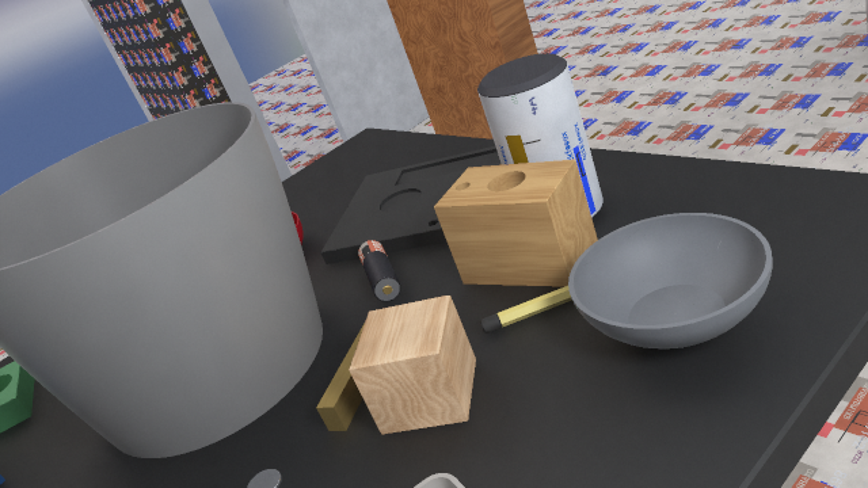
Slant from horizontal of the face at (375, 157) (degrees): 0
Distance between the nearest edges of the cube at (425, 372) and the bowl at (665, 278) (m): 0.069
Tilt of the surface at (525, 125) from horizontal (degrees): 90
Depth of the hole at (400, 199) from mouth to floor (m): 0.003
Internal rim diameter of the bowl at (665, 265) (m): 0.105
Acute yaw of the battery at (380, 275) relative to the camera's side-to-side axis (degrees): 75
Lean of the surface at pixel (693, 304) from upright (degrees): 90
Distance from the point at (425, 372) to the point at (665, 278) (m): 0.164
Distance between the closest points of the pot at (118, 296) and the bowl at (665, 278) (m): 0.185
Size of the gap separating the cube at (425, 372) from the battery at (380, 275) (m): 0.090
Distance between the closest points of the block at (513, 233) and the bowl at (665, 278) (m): 0.029
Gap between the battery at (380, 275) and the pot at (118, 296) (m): 0.043
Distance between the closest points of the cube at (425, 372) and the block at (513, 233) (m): 0.078
